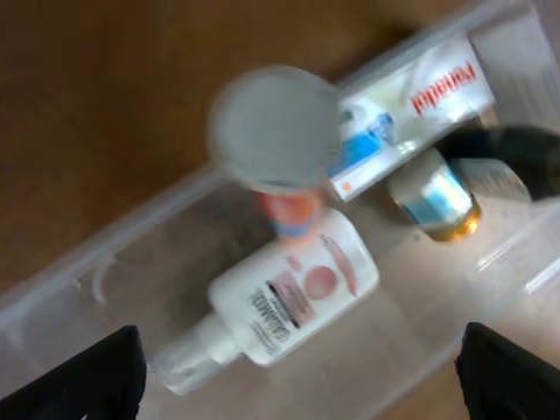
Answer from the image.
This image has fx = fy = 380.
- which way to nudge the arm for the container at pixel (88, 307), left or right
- Left.
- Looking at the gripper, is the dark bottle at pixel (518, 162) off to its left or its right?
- Right.
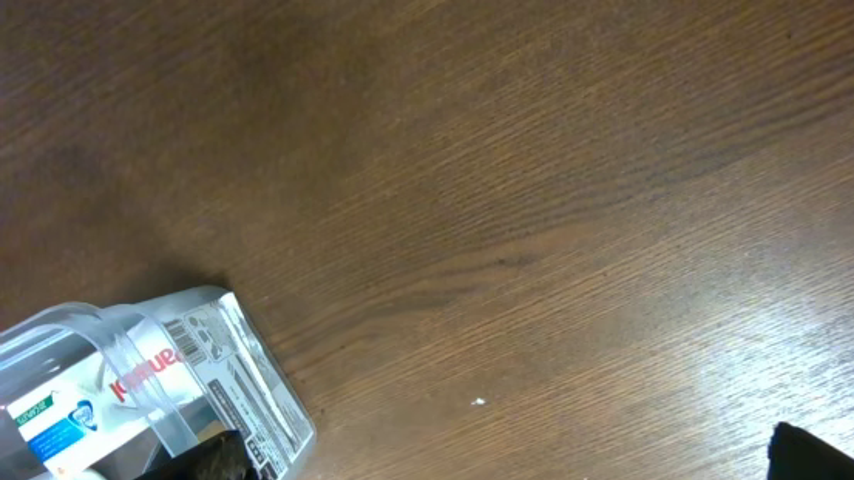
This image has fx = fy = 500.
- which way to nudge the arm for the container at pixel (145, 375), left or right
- Left.
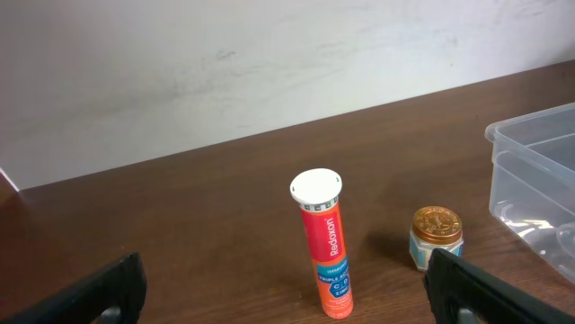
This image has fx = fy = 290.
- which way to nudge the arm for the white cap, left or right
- Right.
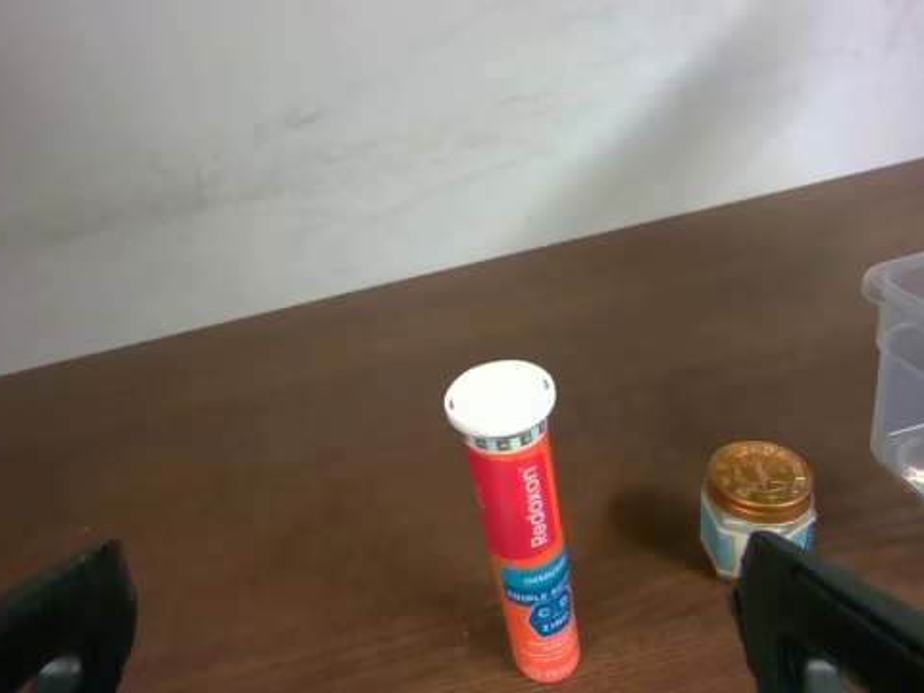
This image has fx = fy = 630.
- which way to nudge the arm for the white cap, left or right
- Right.
